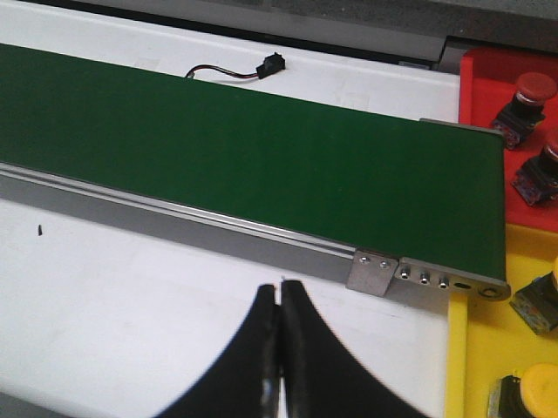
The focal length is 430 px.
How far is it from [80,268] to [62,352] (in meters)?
0.076

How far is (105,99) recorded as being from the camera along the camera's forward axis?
1.419 feet

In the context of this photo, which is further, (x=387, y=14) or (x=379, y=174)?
(x=387, y=14)

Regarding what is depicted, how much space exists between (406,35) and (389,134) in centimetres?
20.7

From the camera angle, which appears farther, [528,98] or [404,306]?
[528,98]

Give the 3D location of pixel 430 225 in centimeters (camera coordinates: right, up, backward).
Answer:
(12.2, -2.1, -34.2)

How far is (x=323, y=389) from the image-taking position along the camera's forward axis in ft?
0.218

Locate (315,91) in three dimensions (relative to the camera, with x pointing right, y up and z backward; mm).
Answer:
(48, 135, -538)

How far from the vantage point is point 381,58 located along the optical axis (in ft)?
1.881

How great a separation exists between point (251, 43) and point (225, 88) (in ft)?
0.622

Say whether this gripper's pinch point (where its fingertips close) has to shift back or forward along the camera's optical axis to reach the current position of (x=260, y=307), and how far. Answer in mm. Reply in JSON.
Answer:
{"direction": "back", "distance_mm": 20}

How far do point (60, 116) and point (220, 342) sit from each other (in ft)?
0.869

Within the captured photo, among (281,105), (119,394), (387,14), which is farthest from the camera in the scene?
(387,14)

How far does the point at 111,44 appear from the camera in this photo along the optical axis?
0.599m

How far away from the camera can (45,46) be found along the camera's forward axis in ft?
1.967

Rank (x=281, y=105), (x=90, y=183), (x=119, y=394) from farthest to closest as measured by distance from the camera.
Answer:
1. (x=281, y=105)
2. (x=90, y=183)
3. (x=119, y=394)

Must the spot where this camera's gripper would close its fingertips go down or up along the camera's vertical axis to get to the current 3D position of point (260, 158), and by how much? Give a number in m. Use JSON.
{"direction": "up", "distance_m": 0.068}

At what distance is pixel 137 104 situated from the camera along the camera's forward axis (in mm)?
427

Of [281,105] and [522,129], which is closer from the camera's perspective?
[281,105]

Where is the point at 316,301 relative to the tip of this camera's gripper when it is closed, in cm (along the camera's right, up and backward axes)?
(3.2, -5.9, -26.5)

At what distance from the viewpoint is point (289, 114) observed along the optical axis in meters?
0.415

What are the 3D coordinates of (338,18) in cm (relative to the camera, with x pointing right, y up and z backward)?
(7.7, 22.2, -53.2)

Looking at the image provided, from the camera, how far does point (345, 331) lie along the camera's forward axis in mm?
366

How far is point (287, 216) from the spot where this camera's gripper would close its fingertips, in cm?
23.4

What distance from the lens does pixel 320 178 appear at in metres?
0.371

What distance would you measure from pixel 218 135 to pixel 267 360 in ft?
1.115

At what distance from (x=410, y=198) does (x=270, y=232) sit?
0.392 feet
